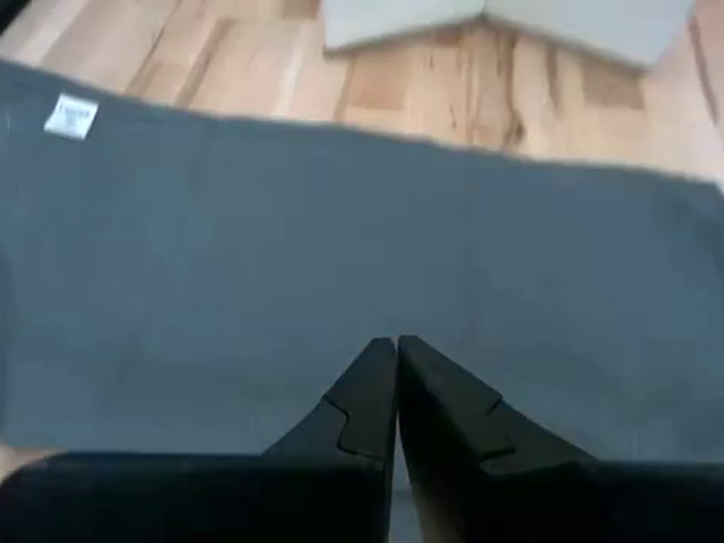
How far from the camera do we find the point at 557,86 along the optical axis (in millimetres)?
373

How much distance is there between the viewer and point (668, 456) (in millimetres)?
227

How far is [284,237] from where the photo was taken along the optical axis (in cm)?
29.6

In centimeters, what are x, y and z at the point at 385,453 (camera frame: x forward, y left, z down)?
(6.1, -0.3, 2.3)

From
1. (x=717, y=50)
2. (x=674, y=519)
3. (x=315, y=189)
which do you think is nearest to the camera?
(x=674, y=519)

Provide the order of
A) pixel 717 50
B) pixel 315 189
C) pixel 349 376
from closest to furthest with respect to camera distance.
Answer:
pixel 349 376 → pixel 315 189 → pixel 717 50

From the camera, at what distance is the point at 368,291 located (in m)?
0.28

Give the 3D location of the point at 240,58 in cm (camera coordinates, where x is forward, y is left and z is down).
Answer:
(39.7, 10.0, -17.5)

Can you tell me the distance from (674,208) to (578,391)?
14.5cm

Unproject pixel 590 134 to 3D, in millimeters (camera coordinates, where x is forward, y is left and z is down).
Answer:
(345, -157, -94)

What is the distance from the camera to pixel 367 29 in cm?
39.5

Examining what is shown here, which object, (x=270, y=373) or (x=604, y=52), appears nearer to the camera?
(x=270, y=373)

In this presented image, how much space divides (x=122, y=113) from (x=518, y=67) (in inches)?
11.70

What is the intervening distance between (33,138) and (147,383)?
0.618 feet

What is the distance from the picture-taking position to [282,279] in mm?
280

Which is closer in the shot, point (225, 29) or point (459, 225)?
point (459, 225)

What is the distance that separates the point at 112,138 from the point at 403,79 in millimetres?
218

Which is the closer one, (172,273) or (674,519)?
(674,519)

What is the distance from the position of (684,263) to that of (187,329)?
0.28m

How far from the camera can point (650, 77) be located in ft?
1.24

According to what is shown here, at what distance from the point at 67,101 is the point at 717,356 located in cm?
41.3

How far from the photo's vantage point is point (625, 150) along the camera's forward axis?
0.34 meters

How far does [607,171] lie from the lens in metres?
0.33
